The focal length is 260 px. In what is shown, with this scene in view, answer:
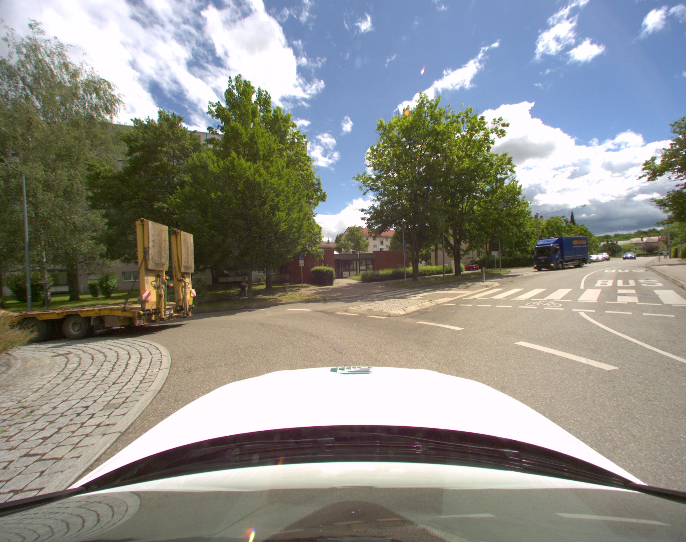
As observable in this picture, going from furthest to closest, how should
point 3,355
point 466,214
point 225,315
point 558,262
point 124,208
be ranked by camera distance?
point 558,262 → point 466,214 → point 124,208 → point 225,315 → point 3,355

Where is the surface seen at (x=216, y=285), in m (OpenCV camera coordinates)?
(-16.44, 2.01, 32.04)

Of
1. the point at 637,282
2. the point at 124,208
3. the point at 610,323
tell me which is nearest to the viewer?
the point at 610,323

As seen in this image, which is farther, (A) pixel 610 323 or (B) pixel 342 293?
(B) pixel 342 293

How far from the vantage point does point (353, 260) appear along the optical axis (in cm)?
3521

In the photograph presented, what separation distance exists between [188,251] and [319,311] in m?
5.52

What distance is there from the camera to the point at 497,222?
86.7ft

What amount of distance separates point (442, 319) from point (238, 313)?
9.32m

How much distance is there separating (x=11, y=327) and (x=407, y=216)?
20.2m

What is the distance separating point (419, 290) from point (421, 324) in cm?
1086

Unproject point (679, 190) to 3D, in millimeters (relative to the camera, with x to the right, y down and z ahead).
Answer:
(33988, -7942, 26318)

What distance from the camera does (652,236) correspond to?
1484 inches

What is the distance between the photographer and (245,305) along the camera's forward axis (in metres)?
14.3

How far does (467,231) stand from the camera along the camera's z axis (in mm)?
26777

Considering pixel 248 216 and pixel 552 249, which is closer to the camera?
pixel 248 216

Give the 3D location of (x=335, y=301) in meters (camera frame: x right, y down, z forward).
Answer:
(-0.74, 1.83, 14.99)

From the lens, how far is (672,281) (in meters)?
12.4

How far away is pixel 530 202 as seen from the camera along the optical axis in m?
28.2

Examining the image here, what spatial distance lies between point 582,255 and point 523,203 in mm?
14017

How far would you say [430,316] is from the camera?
8.34m

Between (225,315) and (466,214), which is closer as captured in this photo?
(225,315)

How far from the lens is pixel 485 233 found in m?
27.0

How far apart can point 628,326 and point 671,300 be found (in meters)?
4.79
